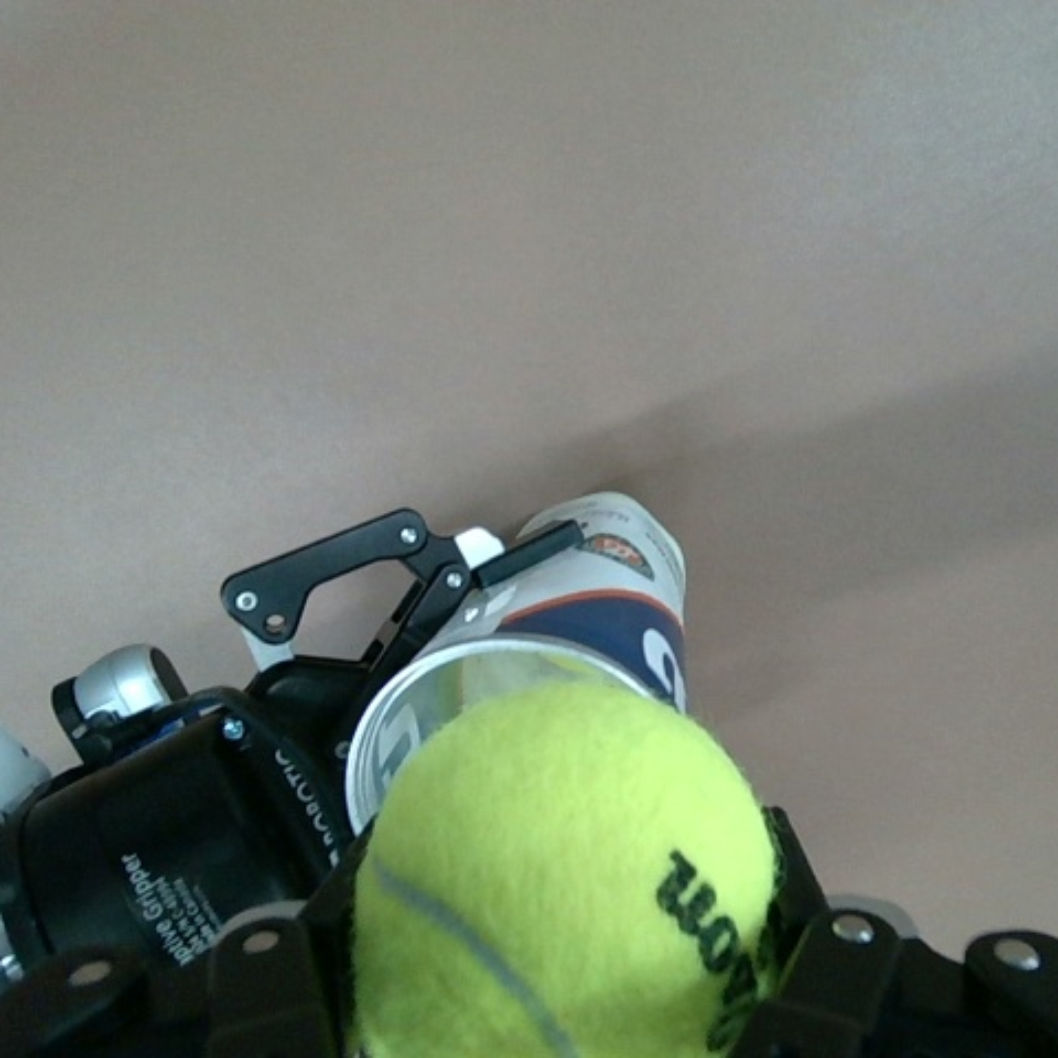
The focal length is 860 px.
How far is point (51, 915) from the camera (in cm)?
19.3
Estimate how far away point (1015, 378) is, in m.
0.36
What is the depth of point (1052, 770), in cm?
39.9
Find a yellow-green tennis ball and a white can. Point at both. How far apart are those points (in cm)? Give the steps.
Yellow-green tennis ball: pixel (565, 882), depth: about 11.0 cm
White can: pixel (594, 616), depth: about 21.1 cm
Gap across the image: about 2.5 cm
Depth gap = 21.1 - 11.0 = 10.1 cm
Distance = sqrt(gap across the image^2 + depth gap^2) = sqrt(2.5^2 + 10.1^2) = 10.4 cm
